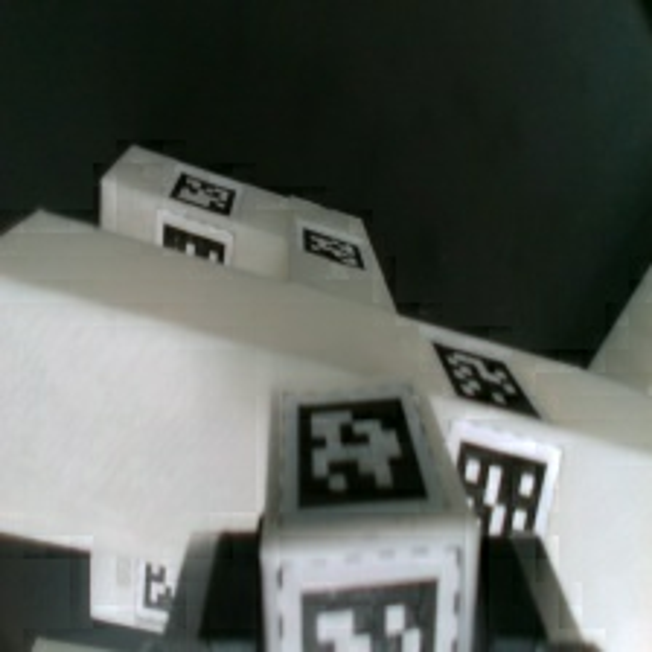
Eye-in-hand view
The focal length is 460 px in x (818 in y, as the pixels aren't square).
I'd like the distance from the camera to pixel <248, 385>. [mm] ~106 millimeters.
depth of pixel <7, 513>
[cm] ~10.7 centimeters.
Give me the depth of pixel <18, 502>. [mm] ~107 millimeters.
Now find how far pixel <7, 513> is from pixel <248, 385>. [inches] ~2.3 inches.
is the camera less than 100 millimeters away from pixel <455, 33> Nope.
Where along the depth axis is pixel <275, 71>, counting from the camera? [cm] ~17.5 centimeters.
